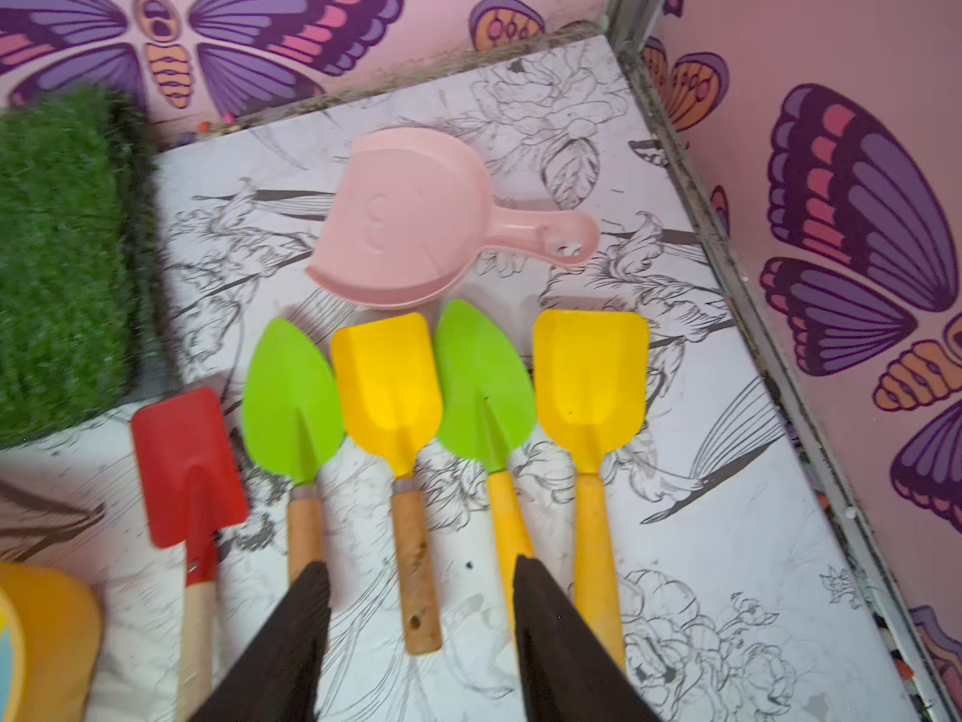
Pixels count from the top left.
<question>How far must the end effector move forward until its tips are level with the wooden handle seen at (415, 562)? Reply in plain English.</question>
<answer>About 0.097 m along the axis.</answer>
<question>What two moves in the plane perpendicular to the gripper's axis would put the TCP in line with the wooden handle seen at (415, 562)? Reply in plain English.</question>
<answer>Go 0.005 m left and 0.118 m down.</answer>
